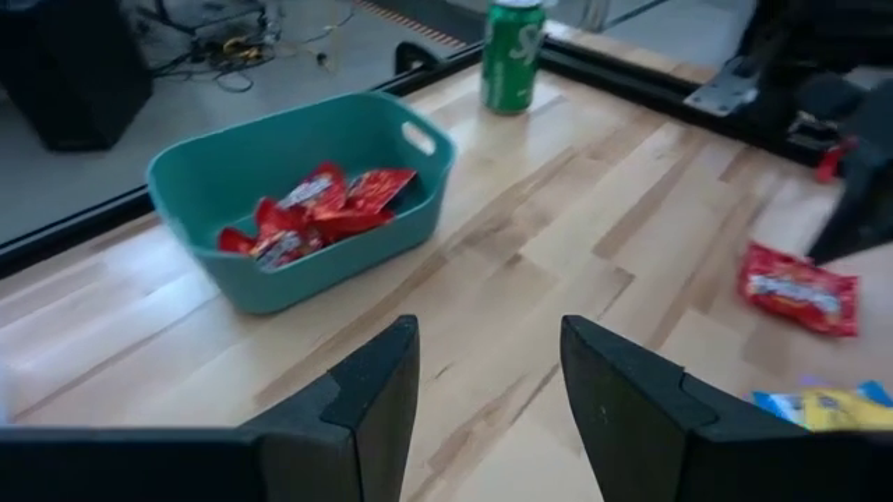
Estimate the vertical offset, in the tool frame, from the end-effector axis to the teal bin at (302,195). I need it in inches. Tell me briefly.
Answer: Move the gripper 1.1 inches down.
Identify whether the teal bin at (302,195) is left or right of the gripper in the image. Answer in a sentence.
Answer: The teal bin at (302,195) is positioned to the gripper's left.
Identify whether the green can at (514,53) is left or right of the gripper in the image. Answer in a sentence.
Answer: The green can at (514,53) is positioned to the gripper's right.
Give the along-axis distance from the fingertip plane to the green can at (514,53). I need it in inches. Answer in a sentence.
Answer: Along where the gripper points, the separation between its tips and the green can at (514,53) is 17.2 inches.
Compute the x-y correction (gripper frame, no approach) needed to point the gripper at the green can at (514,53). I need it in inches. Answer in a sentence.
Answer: It's 2.2 inches to the right and 3.7 inches up in the gripper's frame.
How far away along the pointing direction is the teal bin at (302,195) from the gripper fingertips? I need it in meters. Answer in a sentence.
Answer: The forward distance from the fingertips along the approach axis to the teal bin at (302,195) is 0.278 meters.
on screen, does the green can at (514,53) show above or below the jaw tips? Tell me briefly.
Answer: The green can at (514,53) appears above the jaw tips in the frame.
